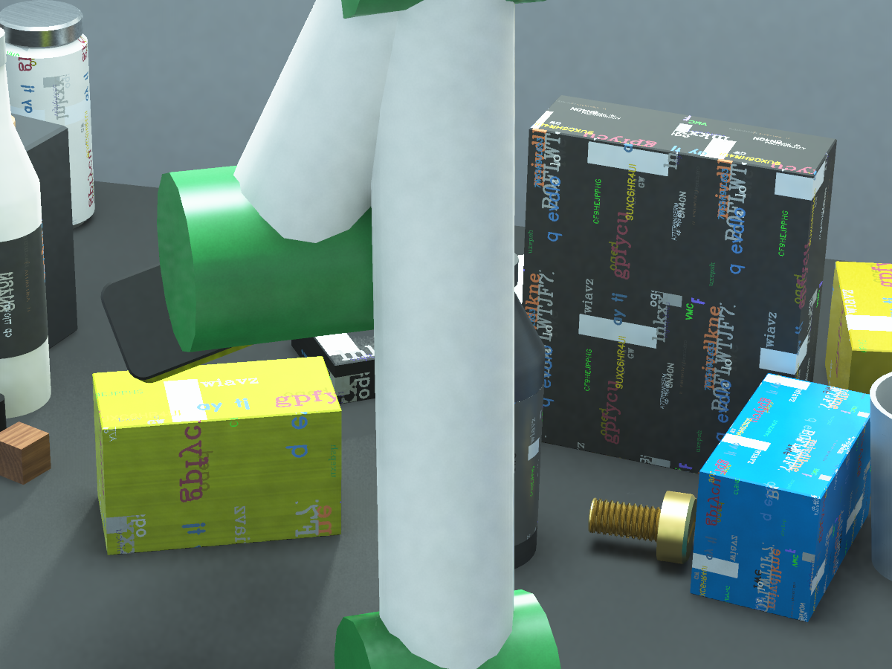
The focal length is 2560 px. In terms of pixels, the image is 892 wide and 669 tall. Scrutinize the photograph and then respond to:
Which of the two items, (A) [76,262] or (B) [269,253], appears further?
(A) [76,262]

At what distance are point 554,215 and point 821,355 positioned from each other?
10.25 inches

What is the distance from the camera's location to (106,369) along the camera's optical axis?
157.7cm

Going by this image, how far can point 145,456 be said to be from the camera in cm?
136.3

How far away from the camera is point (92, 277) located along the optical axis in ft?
5.55

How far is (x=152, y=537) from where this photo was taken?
4.549 ft

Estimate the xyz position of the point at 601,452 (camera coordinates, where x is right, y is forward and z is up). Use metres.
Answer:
(0.091, 1.496, -0.069)

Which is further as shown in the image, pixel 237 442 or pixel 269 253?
pixel 237 442

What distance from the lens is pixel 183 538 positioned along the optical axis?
4.562 feet

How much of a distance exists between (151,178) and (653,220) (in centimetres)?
83.1

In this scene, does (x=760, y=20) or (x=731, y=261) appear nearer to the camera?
(x=731, y=261)

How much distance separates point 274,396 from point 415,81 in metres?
0.46

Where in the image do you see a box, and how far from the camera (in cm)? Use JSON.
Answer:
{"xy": [668, 273], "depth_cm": 143.0}

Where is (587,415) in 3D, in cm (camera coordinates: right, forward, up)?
(8.2, 148.8, -4.7)

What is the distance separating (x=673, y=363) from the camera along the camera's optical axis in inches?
57.22

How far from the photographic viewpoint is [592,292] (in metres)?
1.45

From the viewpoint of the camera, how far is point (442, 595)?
1025 millimetres

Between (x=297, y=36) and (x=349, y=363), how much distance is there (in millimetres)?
607
